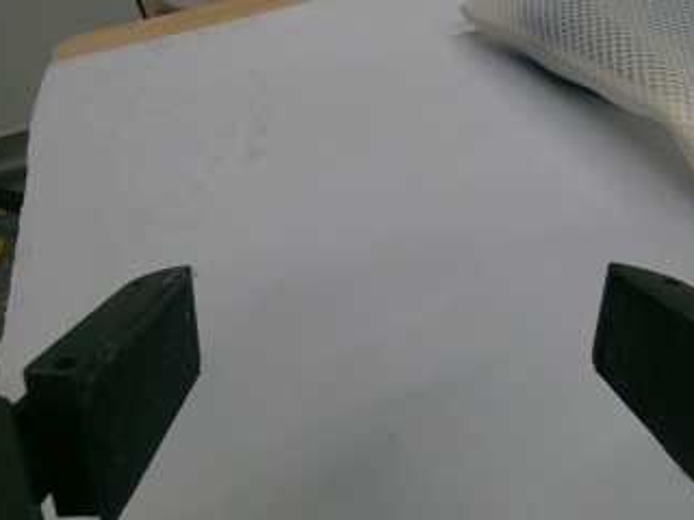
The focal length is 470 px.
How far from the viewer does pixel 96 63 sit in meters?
0.34

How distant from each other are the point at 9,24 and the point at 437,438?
1.39 metres

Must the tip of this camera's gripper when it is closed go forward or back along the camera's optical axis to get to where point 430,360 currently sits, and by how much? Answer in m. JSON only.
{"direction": "forward", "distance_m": 0.049}

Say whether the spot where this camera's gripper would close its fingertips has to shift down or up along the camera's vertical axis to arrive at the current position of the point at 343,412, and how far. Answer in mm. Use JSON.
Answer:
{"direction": "down", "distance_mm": 43}

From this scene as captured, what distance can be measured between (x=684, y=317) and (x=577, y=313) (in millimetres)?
102

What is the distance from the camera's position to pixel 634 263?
0.595 ft

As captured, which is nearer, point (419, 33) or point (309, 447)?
point (309, 447)

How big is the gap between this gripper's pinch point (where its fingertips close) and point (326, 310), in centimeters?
7.0

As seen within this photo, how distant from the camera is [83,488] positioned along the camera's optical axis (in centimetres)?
6.2

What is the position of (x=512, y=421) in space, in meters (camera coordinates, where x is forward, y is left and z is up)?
(0.147, -0.052, -0.050)

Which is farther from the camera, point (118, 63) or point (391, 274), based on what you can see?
point (118, 63)

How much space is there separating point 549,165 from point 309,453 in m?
0.17

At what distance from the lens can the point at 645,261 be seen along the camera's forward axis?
18.1 centimetres

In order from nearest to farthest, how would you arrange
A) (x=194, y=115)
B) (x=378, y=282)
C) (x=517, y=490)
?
1. (x=517, y=490)
2. (x=378, y=282)
3. (x=194, y=115)

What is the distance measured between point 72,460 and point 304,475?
3.68 inches

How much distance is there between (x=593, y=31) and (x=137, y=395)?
0.26m

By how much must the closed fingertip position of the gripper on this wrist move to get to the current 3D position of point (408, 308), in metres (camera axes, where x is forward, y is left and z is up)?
(0.064, -0.014, -0.011)

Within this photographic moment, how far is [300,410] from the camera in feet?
0.51

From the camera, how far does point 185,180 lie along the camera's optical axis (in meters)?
0.24

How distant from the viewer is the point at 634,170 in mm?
215

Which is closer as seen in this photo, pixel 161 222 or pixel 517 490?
pixel 517 490

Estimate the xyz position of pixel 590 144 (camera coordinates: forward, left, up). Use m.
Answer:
(0.229, -0.119, 0.056)

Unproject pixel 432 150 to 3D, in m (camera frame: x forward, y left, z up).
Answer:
(0.236, -0.043, 0.055)

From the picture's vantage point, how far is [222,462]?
5.79 inches

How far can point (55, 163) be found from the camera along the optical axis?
0.26 metres

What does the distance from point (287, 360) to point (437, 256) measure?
73 millimetres

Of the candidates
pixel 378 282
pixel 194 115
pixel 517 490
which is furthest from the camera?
pixel 194 115
